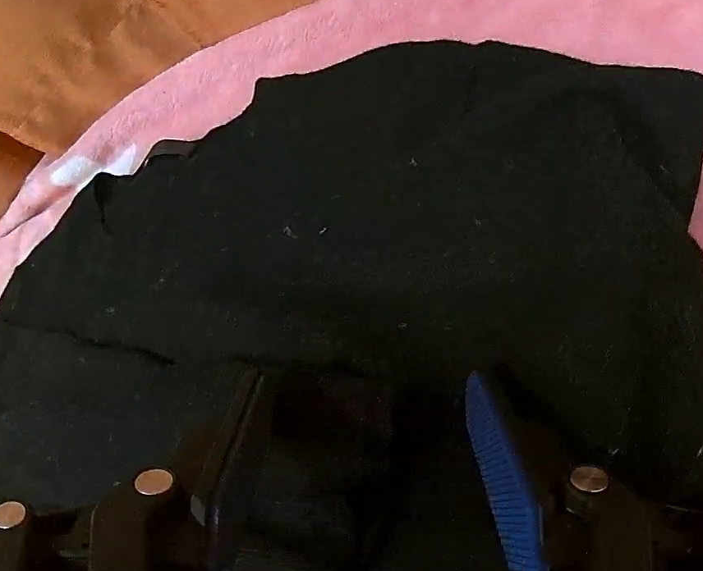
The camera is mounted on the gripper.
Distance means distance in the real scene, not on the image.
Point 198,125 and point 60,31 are eleven centimetres apart.
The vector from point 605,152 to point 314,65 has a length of fifteen centimetres.
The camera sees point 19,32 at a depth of twenty-three centimetres.
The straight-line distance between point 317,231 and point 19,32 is twenty-three centimetres.
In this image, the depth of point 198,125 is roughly twenty-seven centimetres.
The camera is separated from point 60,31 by twenty-four centimetres.
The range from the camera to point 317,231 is seventeen centimetres.
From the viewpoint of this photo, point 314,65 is twenty-three centimetres away.
